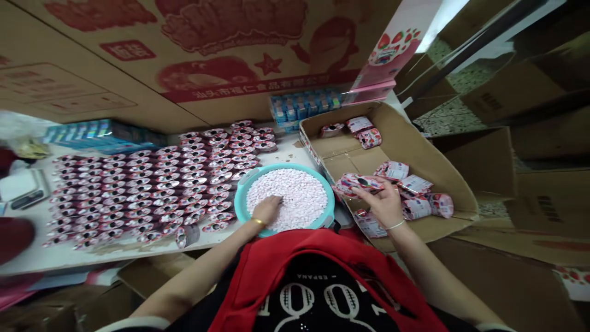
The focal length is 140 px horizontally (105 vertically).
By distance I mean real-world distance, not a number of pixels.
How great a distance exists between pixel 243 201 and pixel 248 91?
17.54 inches

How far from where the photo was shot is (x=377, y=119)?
532 millimetres

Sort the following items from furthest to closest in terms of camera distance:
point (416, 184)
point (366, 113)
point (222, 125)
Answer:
point (222, 125) → point (366, 113) → point (416, 184)

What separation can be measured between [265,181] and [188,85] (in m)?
0.402

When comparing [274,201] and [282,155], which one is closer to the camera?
[274,201]

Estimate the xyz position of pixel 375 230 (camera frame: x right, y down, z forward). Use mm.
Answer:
(248, 255, 432)

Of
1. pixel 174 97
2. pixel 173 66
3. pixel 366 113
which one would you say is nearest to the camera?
pixel 173 66

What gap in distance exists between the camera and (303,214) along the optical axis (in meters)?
0.455

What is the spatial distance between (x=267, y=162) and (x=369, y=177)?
0.393 metres

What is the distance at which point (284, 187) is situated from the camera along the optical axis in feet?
1.613

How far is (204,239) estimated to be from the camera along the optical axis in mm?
536

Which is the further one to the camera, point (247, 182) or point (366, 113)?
point (366, 113)

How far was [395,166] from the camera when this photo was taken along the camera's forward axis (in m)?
0.493

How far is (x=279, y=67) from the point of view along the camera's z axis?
34.3 cm

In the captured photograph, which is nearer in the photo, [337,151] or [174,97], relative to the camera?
[174,97]

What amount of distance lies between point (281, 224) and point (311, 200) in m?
0.139

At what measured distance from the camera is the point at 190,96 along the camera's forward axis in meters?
0.413

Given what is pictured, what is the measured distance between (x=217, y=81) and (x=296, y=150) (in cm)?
36.9

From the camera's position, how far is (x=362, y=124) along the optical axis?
0.536 metres

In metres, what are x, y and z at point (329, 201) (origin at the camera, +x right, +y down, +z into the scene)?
(0.112, 0.143, 0.441)

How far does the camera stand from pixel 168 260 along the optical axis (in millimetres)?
950

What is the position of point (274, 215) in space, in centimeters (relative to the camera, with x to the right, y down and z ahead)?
(-5.5, 19.4, 42.6)

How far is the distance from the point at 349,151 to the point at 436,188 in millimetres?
317
